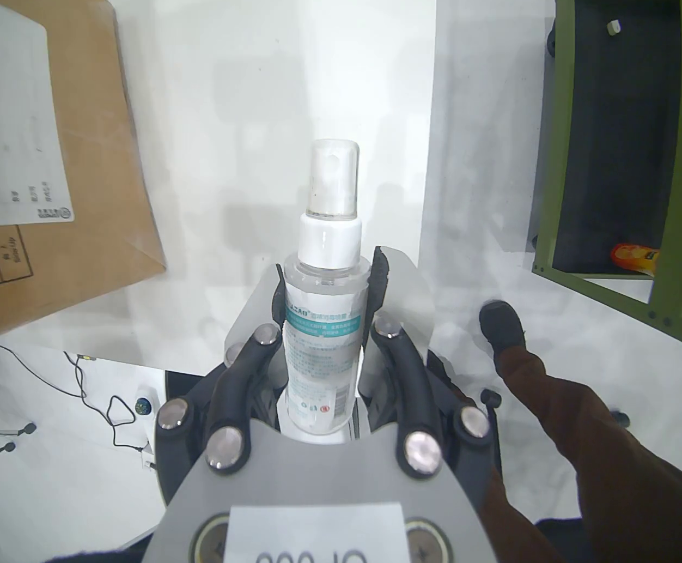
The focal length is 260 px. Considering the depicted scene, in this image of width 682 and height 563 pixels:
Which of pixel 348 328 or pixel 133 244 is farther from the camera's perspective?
pixel 133 244

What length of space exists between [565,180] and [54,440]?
2578 mm

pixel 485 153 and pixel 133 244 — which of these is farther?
pixel 485 153

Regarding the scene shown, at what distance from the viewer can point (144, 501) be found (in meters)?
1.31

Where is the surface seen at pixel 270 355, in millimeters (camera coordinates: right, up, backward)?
(-23, -23, -81)

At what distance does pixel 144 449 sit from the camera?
116.7 cm

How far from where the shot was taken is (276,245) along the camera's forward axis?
21.7 cm

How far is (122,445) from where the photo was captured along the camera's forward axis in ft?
4.01

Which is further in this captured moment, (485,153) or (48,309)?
(485,153)

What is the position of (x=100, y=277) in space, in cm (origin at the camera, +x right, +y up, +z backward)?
(-17.9, 0.3, -18.0)

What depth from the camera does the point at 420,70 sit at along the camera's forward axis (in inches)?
6.55

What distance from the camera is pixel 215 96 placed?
0.19m

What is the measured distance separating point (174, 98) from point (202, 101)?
0.087 feet

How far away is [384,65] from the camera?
16.9 centimetres

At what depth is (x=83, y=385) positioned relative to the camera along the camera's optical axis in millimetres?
1166

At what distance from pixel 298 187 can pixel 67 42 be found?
195mm

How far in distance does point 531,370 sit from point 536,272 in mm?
252

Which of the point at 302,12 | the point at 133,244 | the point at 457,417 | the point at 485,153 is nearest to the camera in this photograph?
the point at 457,417

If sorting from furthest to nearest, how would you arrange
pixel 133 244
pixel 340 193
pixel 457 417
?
pixel 133 244 → pixel 340 193 → pixel 457 417

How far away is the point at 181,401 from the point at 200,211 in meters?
0.19

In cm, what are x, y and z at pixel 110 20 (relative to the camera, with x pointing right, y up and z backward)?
(-19.1, 21.8, -17.6)

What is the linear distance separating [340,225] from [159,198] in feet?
0.69

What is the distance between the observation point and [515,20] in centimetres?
60.1
